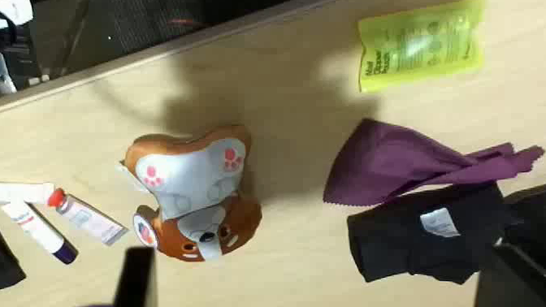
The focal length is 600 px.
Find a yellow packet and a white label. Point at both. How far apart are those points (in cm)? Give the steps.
Yellow packet: pixel (421, 44), depth ≈ 46.3 cm
White label: pixel (439, 223), depth ≈ 52.9 cm
Gap across the image ≈ 14.7 cm
Depth gap = 52.9 − 46.3 = 6.6 cm
Straight-line distance = √(gap across the image² + depth gap²) = √(14.7² + 6.6²) = 16.1 cm
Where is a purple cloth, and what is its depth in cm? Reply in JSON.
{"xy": [409, 162], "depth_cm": 52.5}
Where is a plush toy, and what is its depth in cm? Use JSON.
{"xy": [197, 194], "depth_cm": 48.6}
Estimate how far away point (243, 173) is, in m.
0.55
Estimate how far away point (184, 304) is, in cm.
65.1
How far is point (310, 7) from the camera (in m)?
0.46
